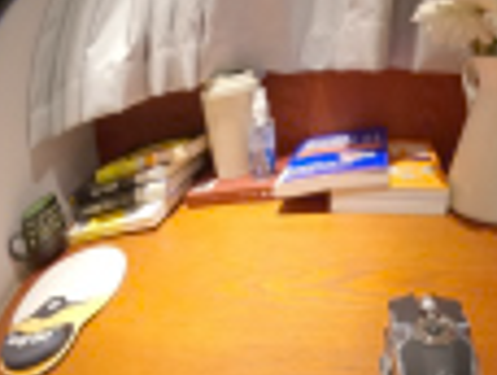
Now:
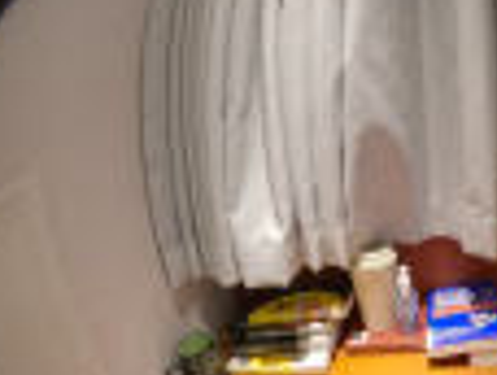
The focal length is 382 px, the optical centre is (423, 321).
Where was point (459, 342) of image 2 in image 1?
[317, 175]
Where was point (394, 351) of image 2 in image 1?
[244, 199]
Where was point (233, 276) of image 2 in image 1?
[75, 114]
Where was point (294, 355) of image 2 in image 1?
[129, 209]
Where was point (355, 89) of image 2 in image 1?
out of view
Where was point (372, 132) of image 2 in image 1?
out of view
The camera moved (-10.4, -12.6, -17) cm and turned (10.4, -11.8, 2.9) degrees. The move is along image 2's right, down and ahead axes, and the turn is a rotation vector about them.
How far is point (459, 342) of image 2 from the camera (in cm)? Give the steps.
Same point in image 1: (317, 175)
Lens distortion: too large to triangulate
Estimated depth ~ 64.9 cm
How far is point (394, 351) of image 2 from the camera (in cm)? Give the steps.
Same point in image 1: (244, 199)
Lens distortion: too large to triangulate
Estimated depth ~ 72.4 cm
